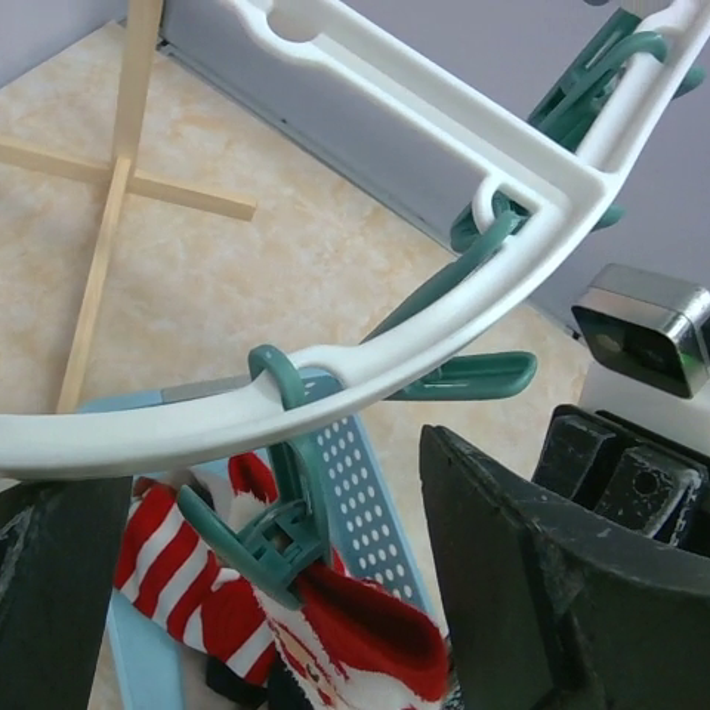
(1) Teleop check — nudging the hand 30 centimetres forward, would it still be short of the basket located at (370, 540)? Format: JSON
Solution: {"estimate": false}
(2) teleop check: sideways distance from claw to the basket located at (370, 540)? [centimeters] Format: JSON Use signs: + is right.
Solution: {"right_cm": 7.3}
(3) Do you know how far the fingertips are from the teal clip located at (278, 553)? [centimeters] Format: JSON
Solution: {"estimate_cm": 2.7}
